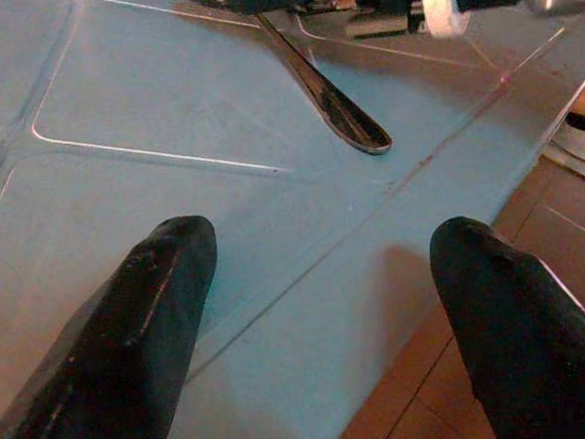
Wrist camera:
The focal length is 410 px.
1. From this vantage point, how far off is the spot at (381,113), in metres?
About 0.160 metres.
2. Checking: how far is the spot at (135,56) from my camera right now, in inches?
Roughly 6.3 inches.
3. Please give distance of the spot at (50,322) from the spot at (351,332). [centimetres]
I'd say 7.0 centimetres.
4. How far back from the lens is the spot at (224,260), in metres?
It's roughly 0.108 metres from the lens.
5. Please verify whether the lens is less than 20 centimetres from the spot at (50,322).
Yes.
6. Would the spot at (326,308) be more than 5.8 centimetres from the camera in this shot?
Yes.
